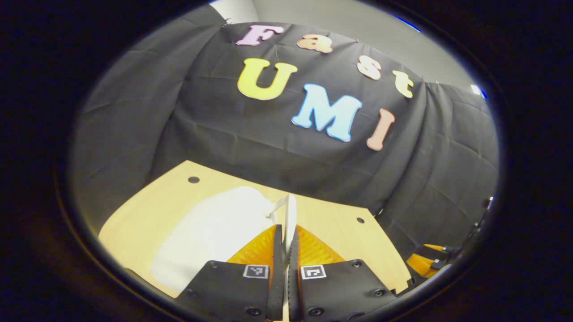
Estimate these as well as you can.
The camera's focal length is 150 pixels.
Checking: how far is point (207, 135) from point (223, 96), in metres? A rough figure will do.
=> 0.32 metres
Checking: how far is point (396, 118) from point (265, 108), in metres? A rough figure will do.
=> 0.90 metres
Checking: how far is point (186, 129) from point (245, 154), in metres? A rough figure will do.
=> 0.52 metres
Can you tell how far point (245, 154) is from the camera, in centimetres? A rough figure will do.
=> 89 centimetres
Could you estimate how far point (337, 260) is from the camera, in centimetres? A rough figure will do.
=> 7 centimetres
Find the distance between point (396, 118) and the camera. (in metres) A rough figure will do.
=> 0.73 metres
